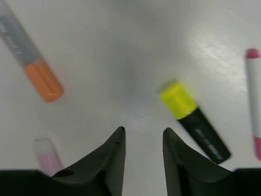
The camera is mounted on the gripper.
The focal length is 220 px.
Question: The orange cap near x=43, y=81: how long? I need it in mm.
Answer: 45 millimetres.

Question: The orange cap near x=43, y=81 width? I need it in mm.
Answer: 23 millimetres.

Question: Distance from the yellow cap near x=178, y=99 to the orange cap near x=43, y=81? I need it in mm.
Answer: 144 millimetres.

